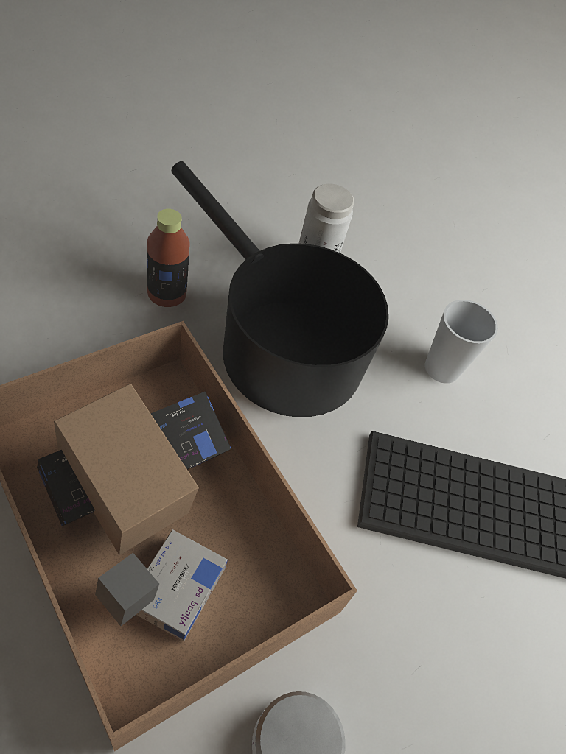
The range from the camera to the cup seen at (455, 348) is 871 mm.
The camera sees the cube seen at (126, 589) at a depth of 641 mm.
Relative to the camera, the bottle seen at (167, 260) sits at a depth of 868 mm.
